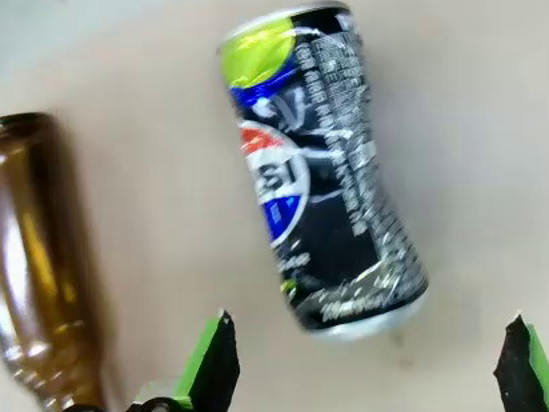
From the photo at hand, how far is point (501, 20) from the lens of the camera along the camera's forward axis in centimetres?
17.5

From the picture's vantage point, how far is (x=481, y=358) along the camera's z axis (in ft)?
0.637

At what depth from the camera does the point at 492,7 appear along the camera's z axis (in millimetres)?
175

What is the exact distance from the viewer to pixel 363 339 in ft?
0.670

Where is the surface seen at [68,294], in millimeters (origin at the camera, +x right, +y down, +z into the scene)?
(-92, 38, 201)

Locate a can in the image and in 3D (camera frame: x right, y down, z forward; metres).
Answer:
[319, 168], at (0.014, -0.012, 0.155)

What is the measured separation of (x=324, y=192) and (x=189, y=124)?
8.1 cm

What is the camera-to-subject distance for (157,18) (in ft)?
0.674

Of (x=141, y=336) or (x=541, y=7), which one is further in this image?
(x=141, y=336)

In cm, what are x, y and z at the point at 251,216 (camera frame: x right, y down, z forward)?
(-1.0, 0.5, 20.7)

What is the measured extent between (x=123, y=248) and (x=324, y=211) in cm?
11.2

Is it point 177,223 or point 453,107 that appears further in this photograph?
point 177,223

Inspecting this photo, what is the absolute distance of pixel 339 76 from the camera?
0.150 meters

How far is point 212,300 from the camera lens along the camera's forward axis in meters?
0.216

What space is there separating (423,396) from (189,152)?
15.2 cm

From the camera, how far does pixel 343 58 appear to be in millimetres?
149

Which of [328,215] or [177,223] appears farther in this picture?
[177,223]

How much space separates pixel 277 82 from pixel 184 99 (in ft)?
0.227
